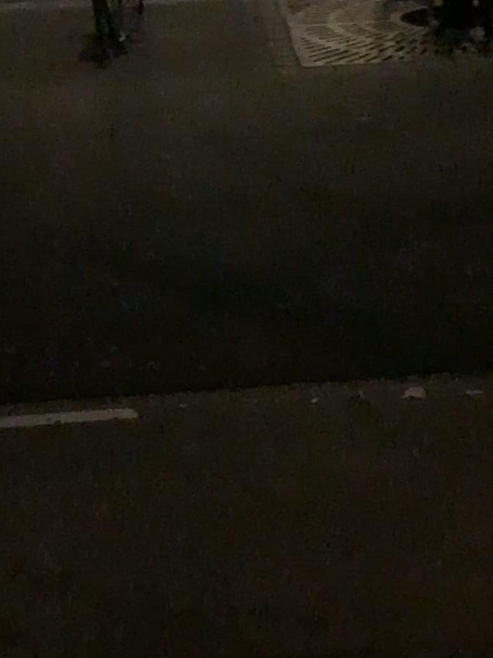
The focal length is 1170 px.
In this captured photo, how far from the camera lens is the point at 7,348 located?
352 cm

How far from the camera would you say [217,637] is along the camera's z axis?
206cm

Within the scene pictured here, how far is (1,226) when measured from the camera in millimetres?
4423

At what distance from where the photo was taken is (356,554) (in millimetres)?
2259

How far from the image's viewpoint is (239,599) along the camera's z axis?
7.07 feet

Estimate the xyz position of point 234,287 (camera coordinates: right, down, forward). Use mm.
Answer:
(-40, -134, 3835)

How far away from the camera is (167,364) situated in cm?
335

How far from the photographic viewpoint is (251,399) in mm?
2827

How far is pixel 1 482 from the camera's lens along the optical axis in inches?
101

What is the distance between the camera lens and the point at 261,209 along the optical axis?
4441mm
